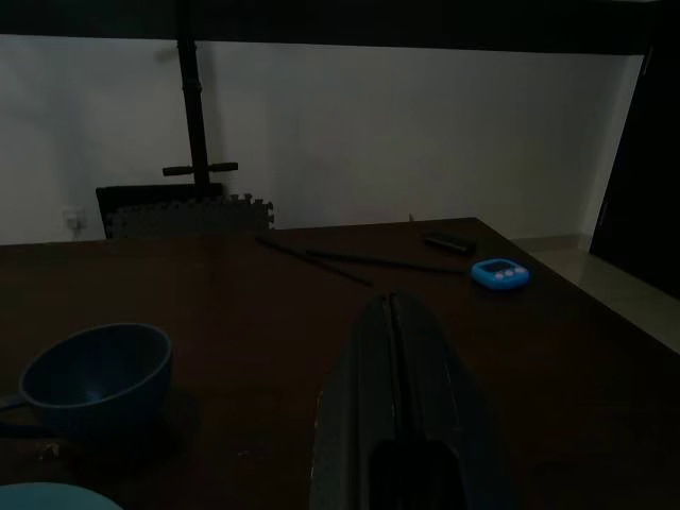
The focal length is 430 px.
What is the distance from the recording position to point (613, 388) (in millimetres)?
381

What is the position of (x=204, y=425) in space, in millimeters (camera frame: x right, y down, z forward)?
(-105, 134, 336)

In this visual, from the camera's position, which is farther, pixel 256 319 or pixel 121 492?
pixel 256 319

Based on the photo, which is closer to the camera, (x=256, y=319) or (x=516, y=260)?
(x=256, y=319)

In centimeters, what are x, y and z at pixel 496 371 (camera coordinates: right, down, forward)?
(14.1, 11.0, 39.9)

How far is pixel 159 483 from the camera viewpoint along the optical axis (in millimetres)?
288

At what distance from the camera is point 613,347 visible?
43.6 centimetres

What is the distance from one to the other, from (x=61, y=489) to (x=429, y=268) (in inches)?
17.90

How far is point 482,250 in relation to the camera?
0.659m

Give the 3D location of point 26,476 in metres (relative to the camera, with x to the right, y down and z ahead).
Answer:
(-0.210, 0.150, 0.294)

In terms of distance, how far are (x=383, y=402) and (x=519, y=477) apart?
0.923 ft

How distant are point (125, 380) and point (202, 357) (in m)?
0.075

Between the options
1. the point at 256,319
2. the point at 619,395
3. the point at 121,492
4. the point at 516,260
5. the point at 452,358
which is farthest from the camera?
the point at 516,260

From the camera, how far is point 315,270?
1.948 ft

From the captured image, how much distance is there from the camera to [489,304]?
51.3 centimetres

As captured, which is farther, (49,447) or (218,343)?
(218,343)

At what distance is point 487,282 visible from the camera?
54.4 cm

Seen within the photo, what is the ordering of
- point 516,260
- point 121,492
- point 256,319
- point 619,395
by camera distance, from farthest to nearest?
point 516,260
point 256,319
point 619,395
point 121,492

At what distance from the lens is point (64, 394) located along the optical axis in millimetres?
321

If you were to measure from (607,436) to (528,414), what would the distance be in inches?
2.15

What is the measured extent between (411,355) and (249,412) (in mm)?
304

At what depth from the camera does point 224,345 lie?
0.433 meters
